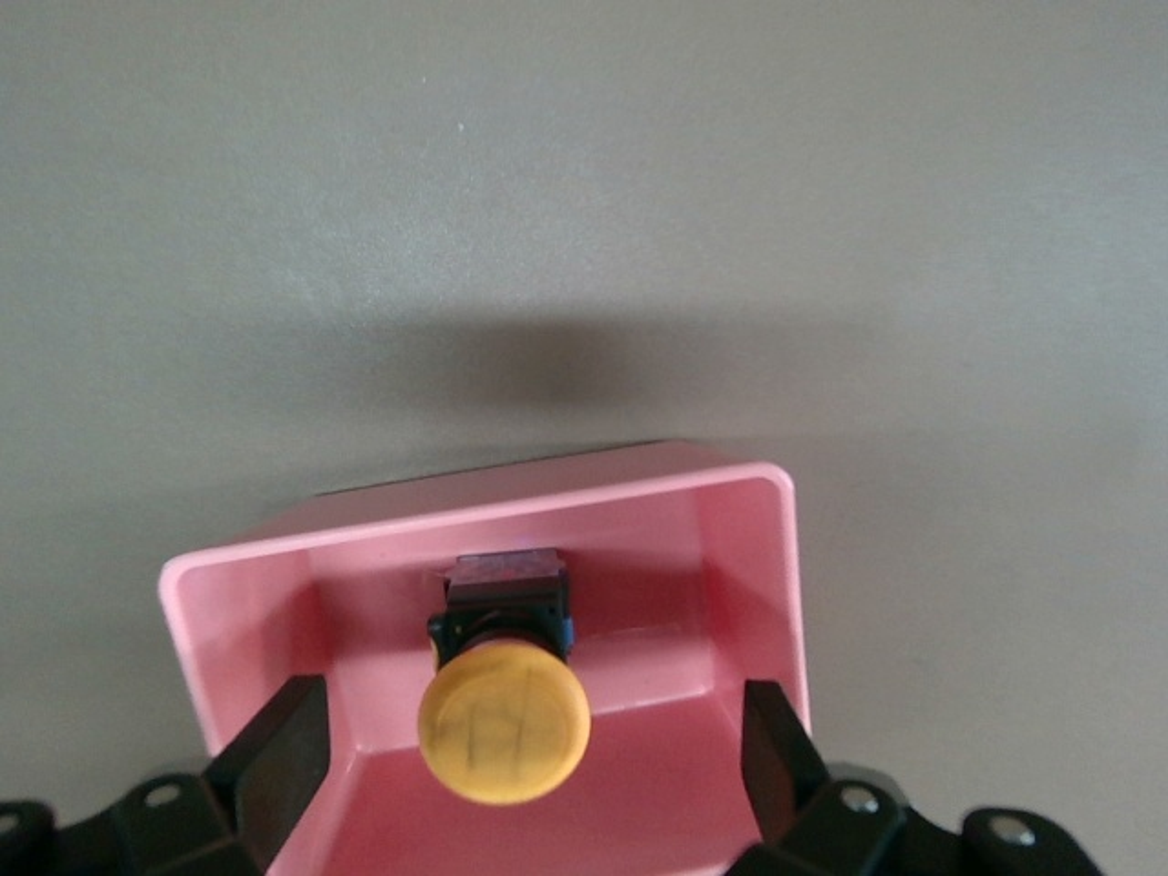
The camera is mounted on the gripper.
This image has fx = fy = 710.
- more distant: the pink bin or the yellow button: The pink bin
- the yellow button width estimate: 4 cm
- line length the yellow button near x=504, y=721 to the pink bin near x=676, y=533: 10 cm
